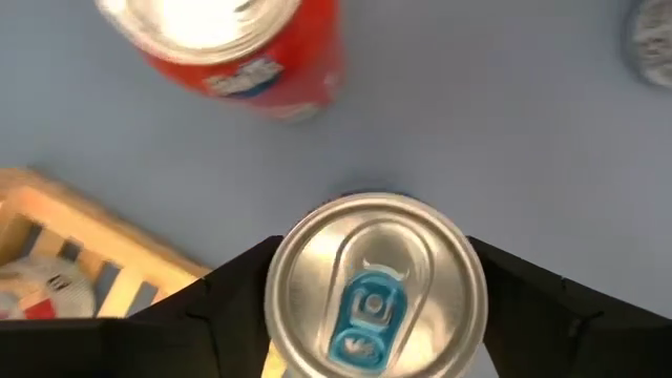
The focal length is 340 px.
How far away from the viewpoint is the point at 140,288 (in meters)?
0.234

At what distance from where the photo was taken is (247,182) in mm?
243

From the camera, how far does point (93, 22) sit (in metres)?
0.236

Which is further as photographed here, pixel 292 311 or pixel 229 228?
pixel 229 228

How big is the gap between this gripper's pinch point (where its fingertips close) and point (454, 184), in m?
0.143

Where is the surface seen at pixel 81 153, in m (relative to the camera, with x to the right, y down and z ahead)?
(-0.190, -0.028, 0.247)

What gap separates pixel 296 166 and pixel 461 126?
11.6 centimetres

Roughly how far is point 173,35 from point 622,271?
0.967 feet

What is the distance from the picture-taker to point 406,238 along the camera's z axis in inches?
3.43

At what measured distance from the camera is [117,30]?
0.236 m

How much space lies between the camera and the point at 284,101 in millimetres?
136

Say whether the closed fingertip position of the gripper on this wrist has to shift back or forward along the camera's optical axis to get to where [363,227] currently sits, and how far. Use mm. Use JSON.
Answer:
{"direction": "back", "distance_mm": 22}

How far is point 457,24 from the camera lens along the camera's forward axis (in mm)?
220

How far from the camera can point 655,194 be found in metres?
0.225

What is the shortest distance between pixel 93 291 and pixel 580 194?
1.075 feet

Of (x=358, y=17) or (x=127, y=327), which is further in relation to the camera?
(x=358, y=17)

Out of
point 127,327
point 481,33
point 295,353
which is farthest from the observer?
point 481,33

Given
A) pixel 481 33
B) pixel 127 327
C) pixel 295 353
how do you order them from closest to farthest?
1. pixel 127 327
2. pixel 295 353
3. pixel 481 33

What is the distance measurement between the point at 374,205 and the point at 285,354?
1.69 inches

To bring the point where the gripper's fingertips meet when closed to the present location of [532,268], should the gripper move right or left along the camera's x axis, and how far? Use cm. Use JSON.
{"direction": "right", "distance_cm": 3.6}

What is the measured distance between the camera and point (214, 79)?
93mm

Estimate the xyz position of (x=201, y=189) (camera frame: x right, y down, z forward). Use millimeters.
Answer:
(-100, -2, 245)

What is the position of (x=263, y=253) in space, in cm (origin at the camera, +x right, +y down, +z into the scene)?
(-2.0, 1.6, 9.0)

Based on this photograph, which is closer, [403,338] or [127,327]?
[127,327]

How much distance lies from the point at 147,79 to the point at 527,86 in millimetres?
260

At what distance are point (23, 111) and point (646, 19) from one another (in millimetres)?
420

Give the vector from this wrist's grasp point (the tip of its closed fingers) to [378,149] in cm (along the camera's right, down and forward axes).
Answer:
(1.7, -4.8, 12.4)
